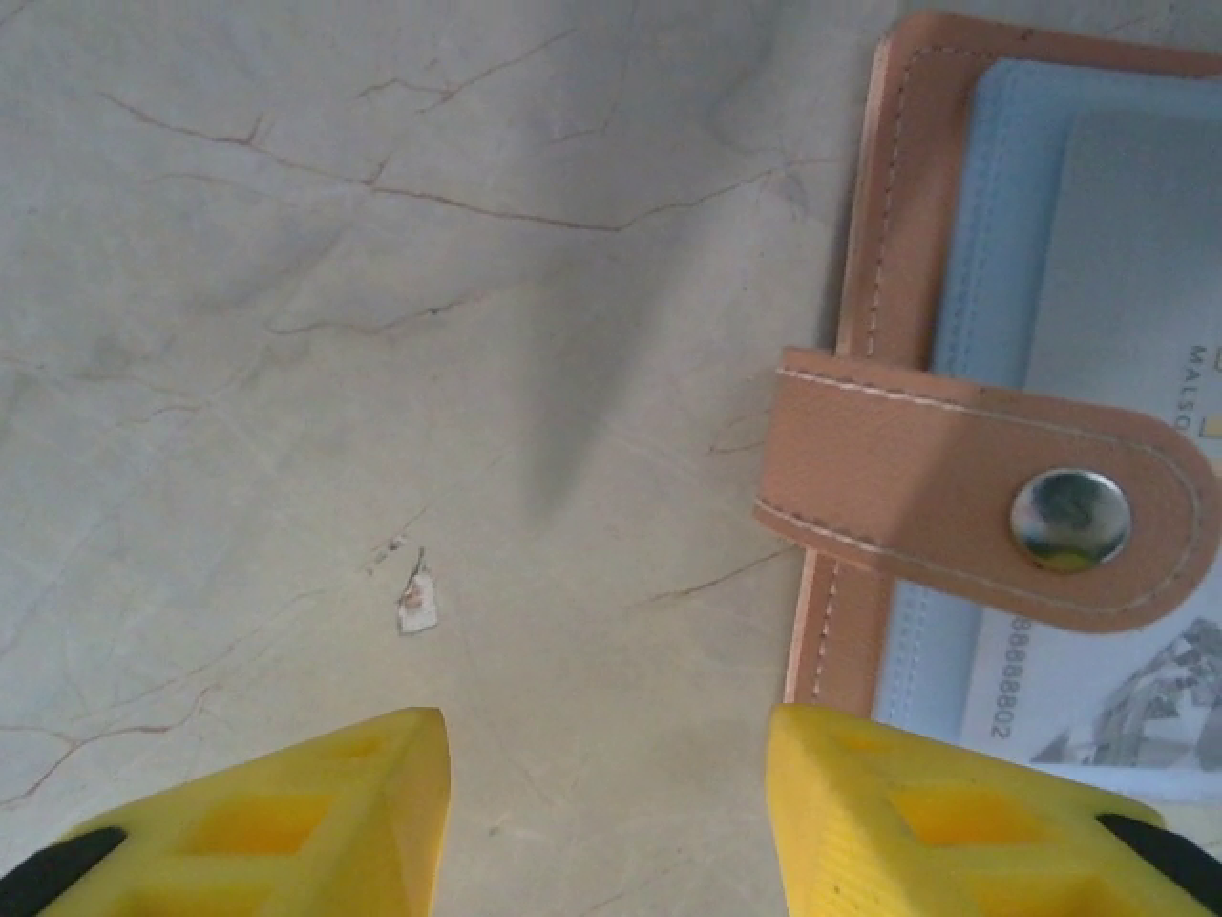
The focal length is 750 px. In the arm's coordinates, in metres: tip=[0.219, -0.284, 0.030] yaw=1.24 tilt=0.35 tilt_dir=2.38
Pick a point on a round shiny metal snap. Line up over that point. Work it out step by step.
Round shiny metal snap: at (1072, 516)
Spot straight below the gripper: (592, 700)
Error right in the image ≈ 0.040 m
Error up in the image ≈ 0.033 m
Image right, in the arm's axes = (cos(yaw), sin(yaw)) = (cos(1.24), sin(1.24)) = (0.325, 0.946)
Image up, in the arm's axes = (-sin(yaw), cos(yaw)) = (-0.946, 0.325)
Move = error right * image right + error up * image up = 0.040 * (0.325, 0.946) + 0.033 * (-0.946, 0.325) = (-0.018, 0.049) m
New position = tip + move = (0.219, -0.284) + (-0.018, 0.049) = (0.201, -0.235) m
Length of the move = sqrt((-0.018)^2 + 0.049^2) = 0.052 m
Lined up already (within 0.02 m)? 0.052 >= 0.02, so no
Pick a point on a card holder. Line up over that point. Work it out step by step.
Card holder: at (875, 482)
Spot straight below the gripper: (592, 700)
Error right in the image ≈ 0.026 m
Error up in the image ≈ 0.034 m
Image right, in the arm's axes = (cos(yaw), sin(yaw)) = (cos(1.24), sin(1.24)) = (0.325, 0.946)
Image up, in the arm's axes = (-sin(yaw), cos(yaw)) = (-0.946, 0.325)
Move = error right * image right + error up * image up = 0.026 * (0.325, 0.946) + 0.034 * (-0.946, 0.325) = (-0.024, 0.036) m
New position = tip + move = (0.219, -0.284) + (-0.024, 0.036) = (0.195, -0.248) m
Length of the move = sqrt((-0.024)^2 + 0.036^2) = 0.043 m
Lined up already (within 0.02 m)? 0.043 >= 0.02, so no
